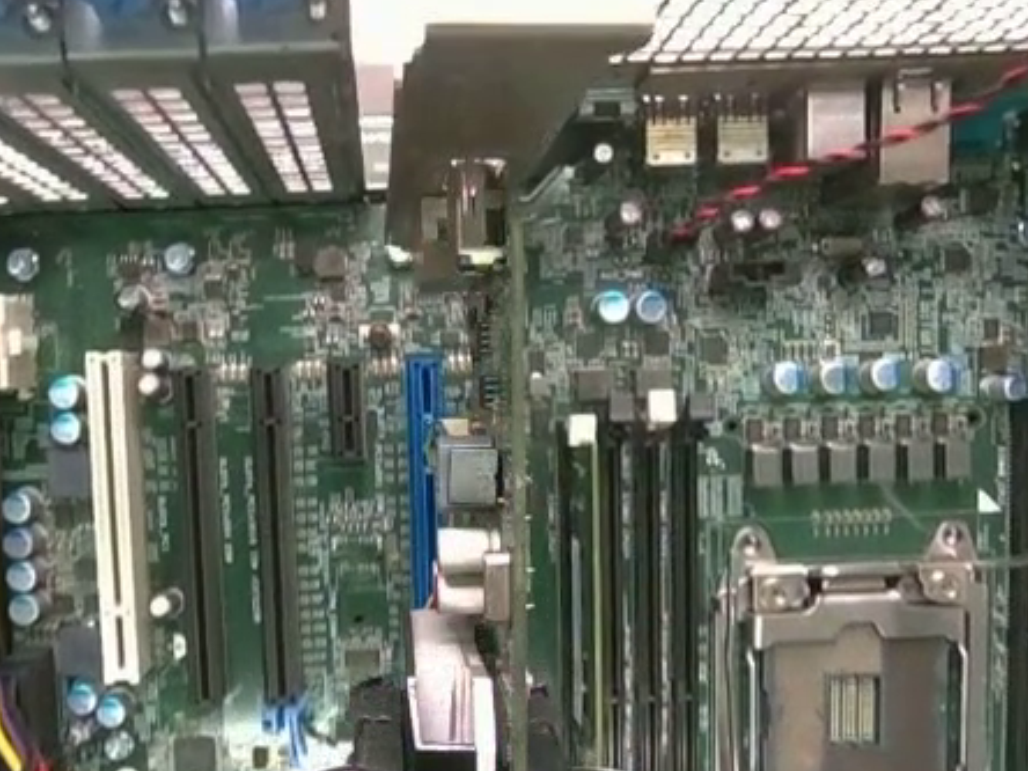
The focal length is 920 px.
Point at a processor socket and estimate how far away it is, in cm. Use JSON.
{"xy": [855, 693], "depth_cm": 24.9}
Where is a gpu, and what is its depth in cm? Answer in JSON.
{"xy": [464, 561], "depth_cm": 12.7}
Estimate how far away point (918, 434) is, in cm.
24.6
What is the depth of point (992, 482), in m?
0.247
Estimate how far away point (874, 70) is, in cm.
20.8
